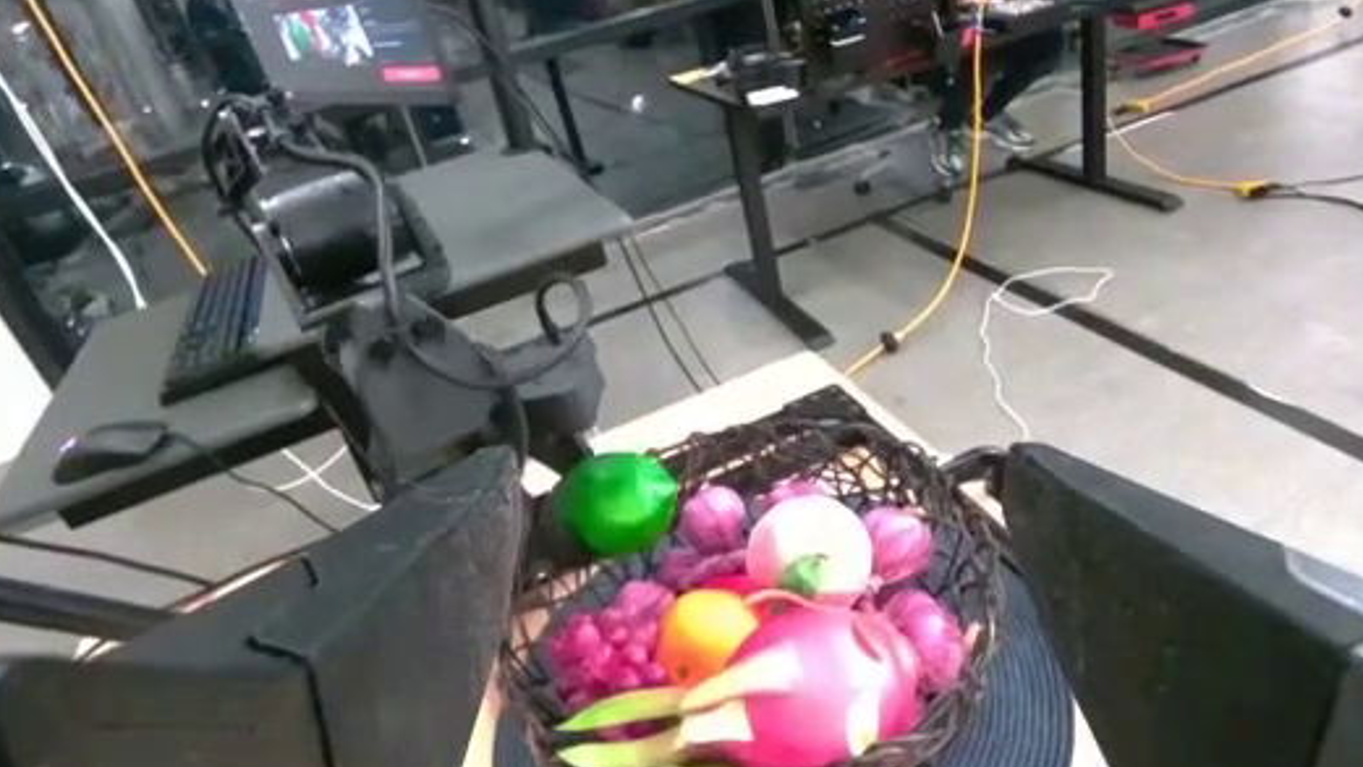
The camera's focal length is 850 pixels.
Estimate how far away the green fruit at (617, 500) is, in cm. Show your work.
True size: about 7.1 cm
Edges: (580, 463), (658, 541)
Size in the image = sqrt((658 - 580)^2 + (541 - 463)^2) = 110 px
Distance from the camera = focal length * true size / size in the image = 850 * 7.1 / 110 = 54.9 cm
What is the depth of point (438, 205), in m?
1.281
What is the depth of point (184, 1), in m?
3.144
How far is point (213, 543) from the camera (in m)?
2.254
